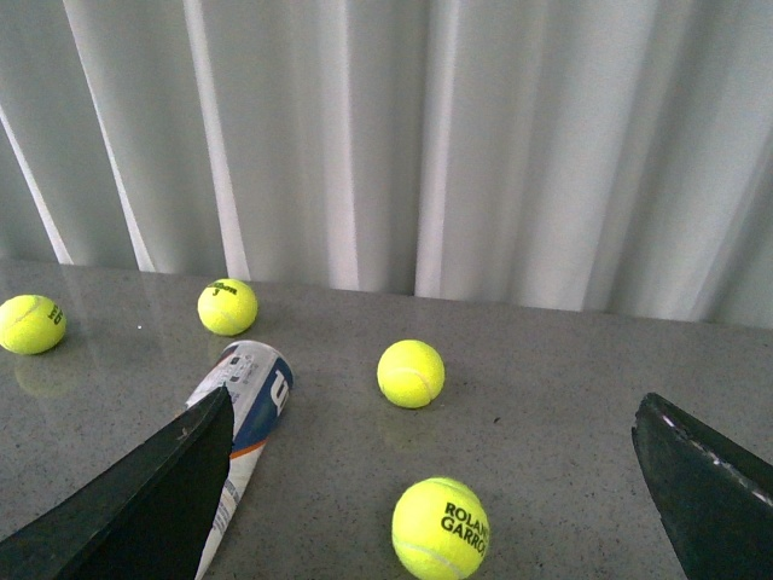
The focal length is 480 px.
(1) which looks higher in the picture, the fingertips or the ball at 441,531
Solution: The fingertips
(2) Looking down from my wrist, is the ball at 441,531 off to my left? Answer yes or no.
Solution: No
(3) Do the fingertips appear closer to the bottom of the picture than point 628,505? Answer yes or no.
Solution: No
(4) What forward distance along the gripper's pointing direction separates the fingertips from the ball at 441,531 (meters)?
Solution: 0.11
